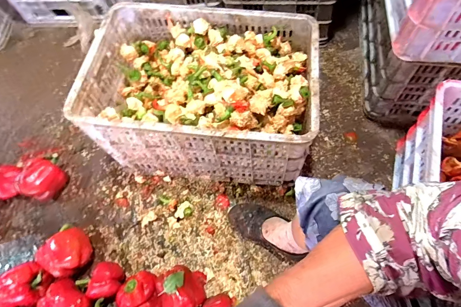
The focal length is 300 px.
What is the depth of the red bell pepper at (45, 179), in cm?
82.5
